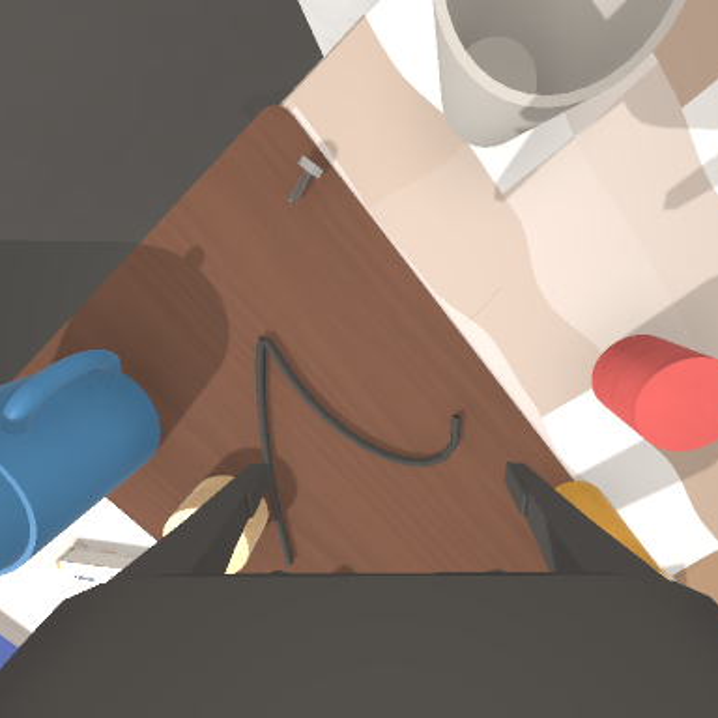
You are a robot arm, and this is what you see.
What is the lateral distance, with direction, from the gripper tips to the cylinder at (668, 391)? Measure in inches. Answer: 5.3 inches right
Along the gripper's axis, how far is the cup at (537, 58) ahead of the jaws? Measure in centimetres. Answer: 10.0 centimetres
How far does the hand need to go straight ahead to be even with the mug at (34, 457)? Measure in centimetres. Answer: 4.5 centimetres
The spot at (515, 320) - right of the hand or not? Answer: Yes
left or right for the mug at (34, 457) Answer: Left
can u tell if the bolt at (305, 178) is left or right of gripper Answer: Left
